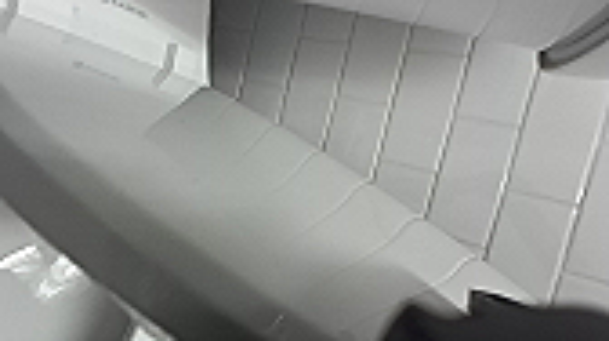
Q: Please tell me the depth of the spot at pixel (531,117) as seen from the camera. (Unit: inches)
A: 17.5 inches
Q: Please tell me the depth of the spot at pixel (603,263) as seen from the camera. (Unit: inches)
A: 15.8 inches
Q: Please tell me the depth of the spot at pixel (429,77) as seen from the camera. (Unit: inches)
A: 19.5 inches
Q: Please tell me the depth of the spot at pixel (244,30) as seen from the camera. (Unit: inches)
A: 24.3 inches
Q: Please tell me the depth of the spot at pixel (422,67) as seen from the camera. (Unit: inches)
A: 19.7 inches
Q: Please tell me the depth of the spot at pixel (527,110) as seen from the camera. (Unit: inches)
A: 17.6 inches
